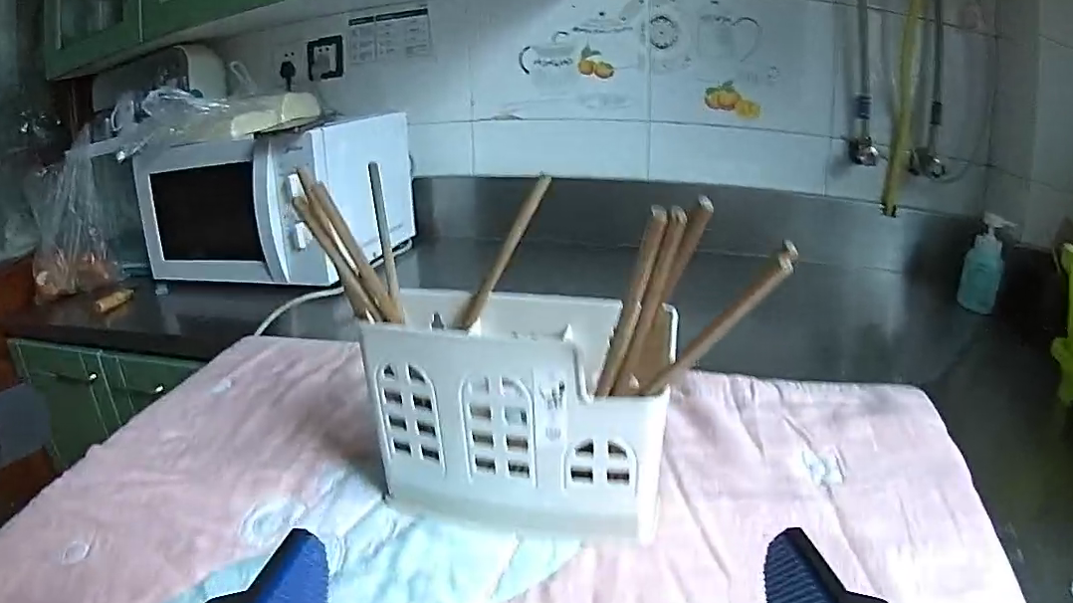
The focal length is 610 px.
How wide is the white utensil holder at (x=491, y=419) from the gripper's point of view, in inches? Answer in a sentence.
The breadth of the white utensil holder at (x=491, y=419) is about 7.5 inches.
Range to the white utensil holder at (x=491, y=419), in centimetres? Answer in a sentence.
The white utensil holder at (x=491, y=419) sits 37.3 centimetres from the camera.
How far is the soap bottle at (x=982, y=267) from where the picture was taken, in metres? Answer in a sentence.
In this image, the depth of the soap bottle at (x=982, y=267) is roughly 0.804 metres.
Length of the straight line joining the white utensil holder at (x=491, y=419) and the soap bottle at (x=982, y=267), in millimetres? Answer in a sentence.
The soap bottle at (x=982, y=267) lies at a distance from the white utensil holder at (x=491, y=419) of about 890 millimetres.
